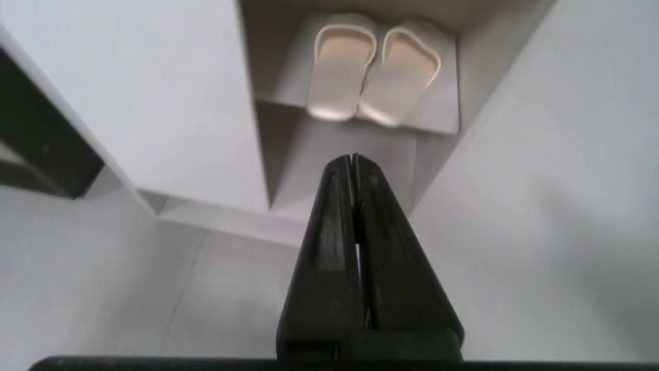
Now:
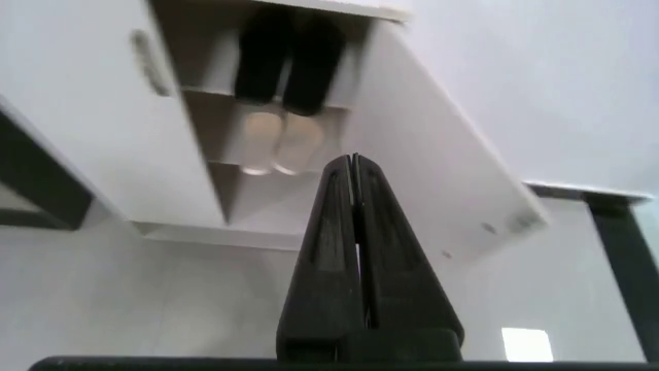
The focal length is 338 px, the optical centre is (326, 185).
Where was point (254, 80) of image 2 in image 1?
out of view
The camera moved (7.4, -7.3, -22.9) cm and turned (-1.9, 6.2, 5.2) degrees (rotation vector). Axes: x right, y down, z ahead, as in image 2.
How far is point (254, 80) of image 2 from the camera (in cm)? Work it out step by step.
Match in image 1: out of view, so can't triangulate
Depth ≈ 58.3 cm
